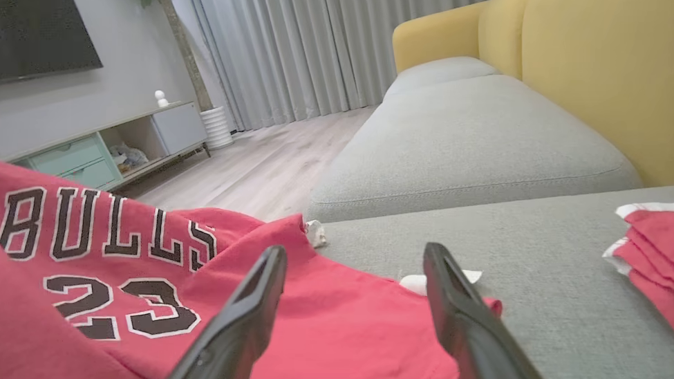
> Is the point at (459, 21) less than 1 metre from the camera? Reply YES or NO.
NO
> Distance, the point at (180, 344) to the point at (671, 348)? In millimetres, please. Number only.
277
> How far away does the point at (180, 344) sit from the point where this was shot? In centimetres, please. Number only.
19.6
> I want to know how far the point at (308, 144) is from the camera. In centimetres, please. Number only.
263.4
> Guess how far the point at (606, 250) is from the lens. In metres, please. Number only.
0.227
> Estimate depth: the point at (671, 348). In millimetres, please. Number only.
163
